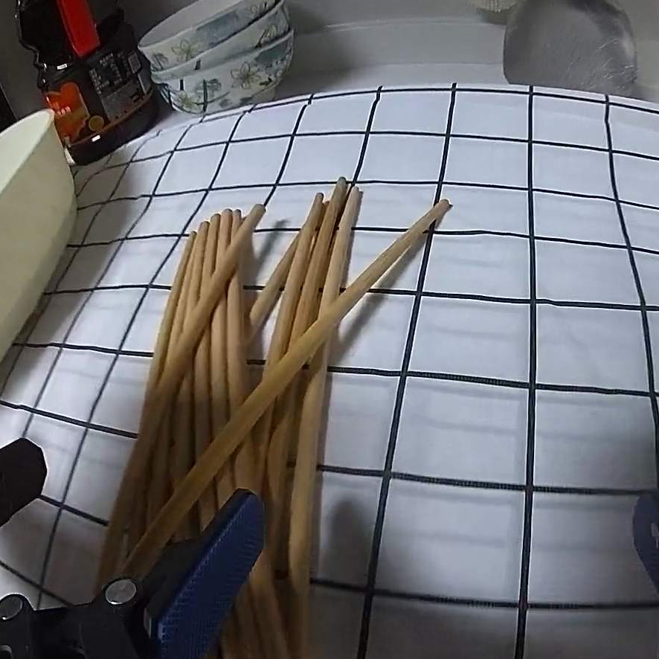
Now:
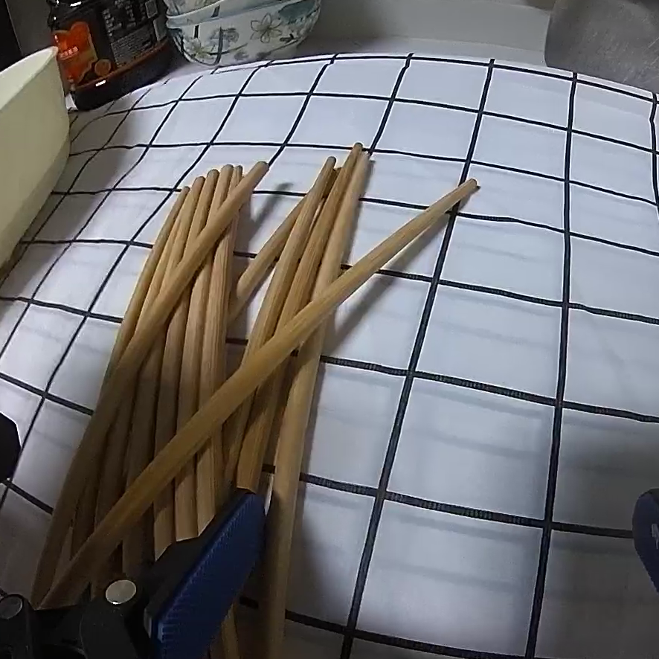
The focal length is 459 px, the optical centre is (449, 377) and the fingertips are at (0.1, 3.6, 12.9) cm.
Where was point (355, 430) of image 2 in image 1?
[361, 424]
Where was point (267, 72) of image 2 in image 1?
[251, 117]
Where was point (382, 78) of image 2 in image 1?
[356, 113]
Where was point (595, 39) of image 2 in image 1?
[548, 49]
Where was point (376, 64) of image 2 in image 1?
[350, 100]
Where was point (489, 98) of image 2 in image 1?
[454, 121]
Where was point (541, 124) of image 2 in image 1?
[503, 139]
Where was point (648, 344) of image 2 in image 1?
[610, 327]
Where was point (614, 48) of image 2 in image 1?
[567, 56]
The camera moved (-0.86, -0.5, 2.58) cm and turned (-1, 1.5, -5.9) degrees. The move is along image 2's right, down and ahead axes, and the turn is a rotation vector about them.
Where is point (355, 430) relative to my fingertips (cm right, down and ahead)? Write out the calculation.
In image 1: (361, 424)
Lens distortion: small
Without the rotation = (361, 424) rotated by (1, -1.5, 5.9) degrees = (345, 406)
Disparity in y = 406 - 430 = -24 px
Pixels from centre = 406 - 377 = 29 px
Depth = (focal length × move down - pixels from centre × move ahead) / disparity = (459 × (-0.5) - 29 × 2.58) / (-24) = (-229.5 - 74.82) / (-24) = -304.32 / (-24) = 12.7 cm
Right of the camera = (x - centre x) × depth / focal length = (355 - 449) × 12.7 / 459 = -2.6 cm
Down from the camera = (y - centre y) × depth / focal length = (430 - 377) × 12.7 / 459 = 1.5 cm
From the fingertips = (right, down, depth) - fingertips = (-2.6, 1.5, 12.7) - (0.1, 3.6, 12.9) = (-2.7, -2.1, -0.2) cm
Between the fingers? no
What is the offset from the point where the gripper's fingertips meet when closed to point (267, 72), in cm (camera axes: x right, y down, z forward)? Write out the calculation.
In image 1: (251, 117)
Lens distortion: too large to triangulate
Depth ≈ 21.6 cm
Right of the camera ≈ -11.0 cm
Down from the camera ≈ -18.5 cm
From the fingertips = (right, down, depth) - fingertips = (-11.0, -18.5, 21.6) - (0.1, 3.6, 12.9) = (-11.1, -22.1, 8.7) cm
Between the fingers? no
